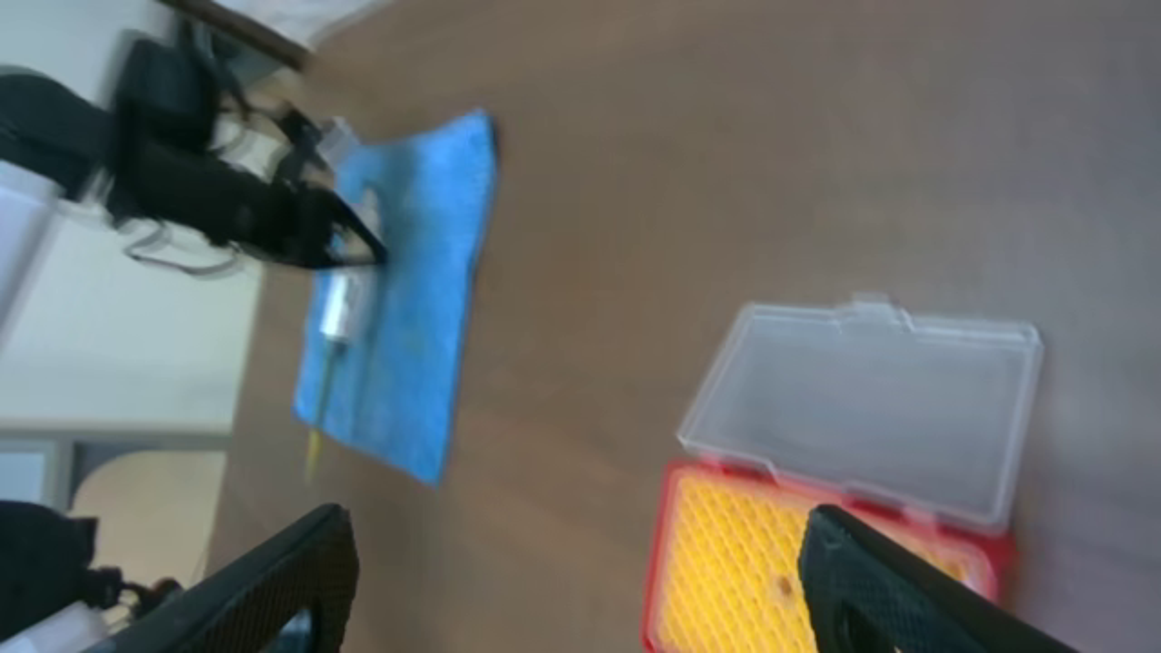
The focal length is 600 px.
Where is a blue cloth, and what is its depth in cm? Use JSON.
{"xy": [429, 173], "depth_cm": 54.9}
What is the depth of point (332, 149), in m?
0.517
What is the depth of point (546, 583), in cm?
38.6
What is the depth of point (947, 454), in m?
0.242
